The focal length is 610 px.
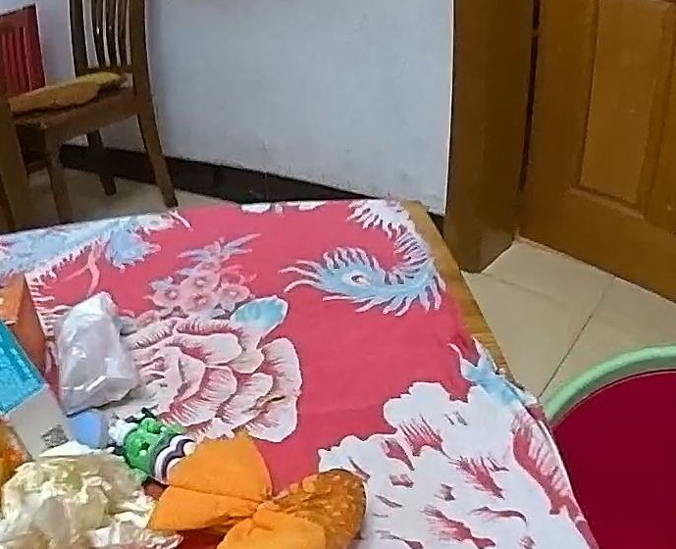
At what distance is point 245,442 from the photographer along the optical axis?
22.0cm

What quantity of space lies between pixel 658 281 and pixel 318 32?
1063 millimetres

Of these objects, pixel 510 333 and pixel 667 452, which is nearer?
pixel 667 452

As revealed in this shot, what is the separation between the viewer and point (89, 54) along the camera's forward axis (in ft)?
6.065

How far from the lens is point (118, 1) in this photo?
166.4 cm

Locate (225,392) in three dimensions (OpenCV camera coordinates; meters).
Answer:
(-0.052, 0.054, 0.270)

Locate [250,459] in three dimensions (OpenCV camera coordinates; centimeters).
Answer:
(-3.2, 6.7, 21.1)

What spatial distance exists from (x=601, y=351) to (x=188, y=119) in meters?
1.393

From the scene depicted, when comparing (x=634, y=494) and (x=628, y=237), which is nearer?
(x=634, y=494)

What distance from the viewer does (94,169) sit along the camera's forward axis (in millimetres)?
2234

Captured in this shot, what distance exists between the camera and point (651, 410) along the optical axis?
1.101 ft

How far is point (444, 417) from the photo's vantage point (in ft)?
0.829

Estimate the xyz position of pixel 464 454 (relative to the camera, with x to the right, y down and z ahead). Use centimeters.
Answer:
(5.2, 7.1, 23.3)

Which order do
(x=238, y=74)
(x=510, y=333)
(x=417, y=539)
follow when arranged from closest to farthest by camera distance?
(x=417, y=539), (x=510, y=333), (x=238, y=74)

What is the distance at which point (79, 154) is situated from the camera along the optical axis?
224.6cm

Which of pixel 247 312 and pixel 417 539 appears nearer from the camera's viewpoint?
pixel 417 539

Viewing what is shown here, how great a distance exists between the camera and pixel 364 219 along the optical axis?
1.449ft

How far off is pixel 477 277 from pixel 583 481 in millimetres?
1145

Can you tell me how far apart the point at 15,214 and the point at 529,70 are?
4.279 feet

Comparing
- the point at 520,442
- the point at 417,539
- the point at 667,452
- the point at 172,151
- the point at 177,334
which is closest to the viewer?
the point at 417,539

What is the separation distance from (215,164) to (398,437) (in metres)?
1.762

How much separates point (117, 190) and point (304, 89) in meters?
0.890

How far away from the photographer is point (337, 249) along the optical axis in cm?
39.5
